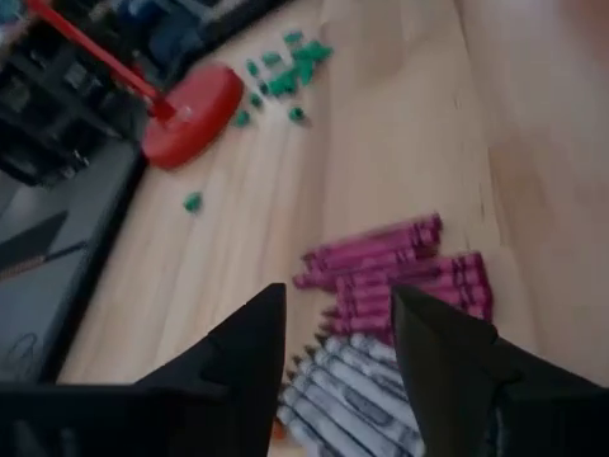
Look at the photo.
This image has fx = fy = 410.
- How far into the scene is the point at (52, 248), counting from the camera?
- Approx. 301.2 centimeters
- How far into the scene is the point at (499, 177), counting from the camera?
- Approx. 22.1 centimeters
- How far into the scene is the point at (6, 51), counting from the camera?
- Approx. 302.3 centimeters
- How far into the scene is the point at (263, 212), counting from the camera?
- Approx. 32.6 centimeters
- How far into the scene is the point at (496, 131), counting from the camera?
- Approx. 23.8 centimeters
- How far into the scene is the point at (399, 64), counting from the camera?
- Approx. 33.0 centimeters
